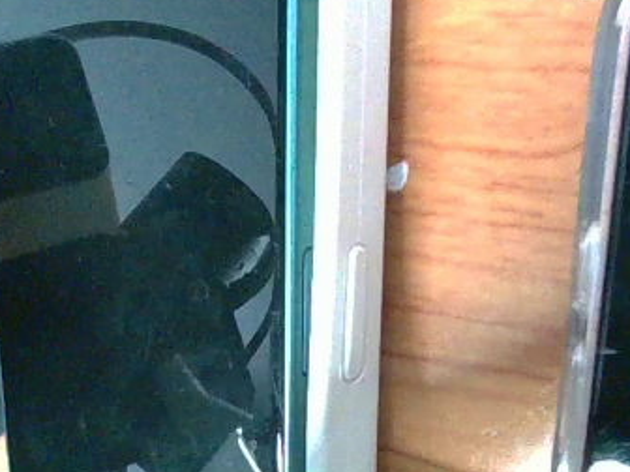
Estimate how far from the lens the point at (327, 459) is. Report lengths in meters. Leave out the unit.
0.090
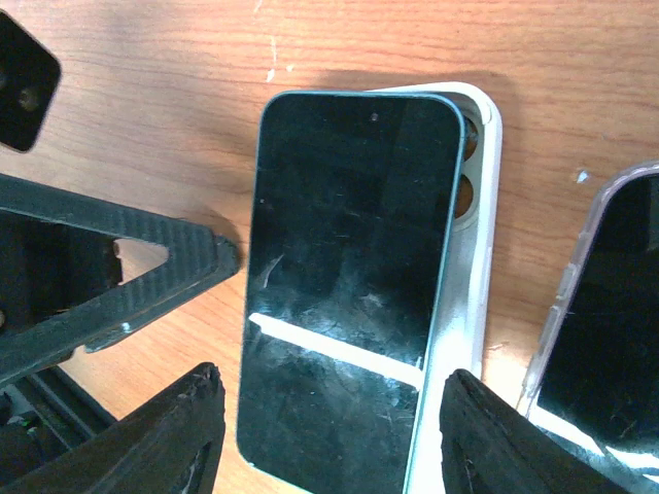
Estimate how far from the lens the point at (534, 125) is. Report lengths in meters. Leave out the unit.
0.119
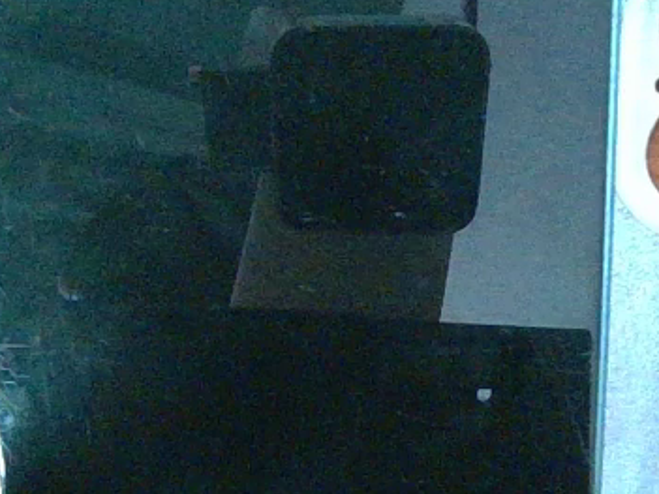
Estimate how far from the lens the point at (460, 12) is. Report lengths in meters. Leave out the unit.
0.075
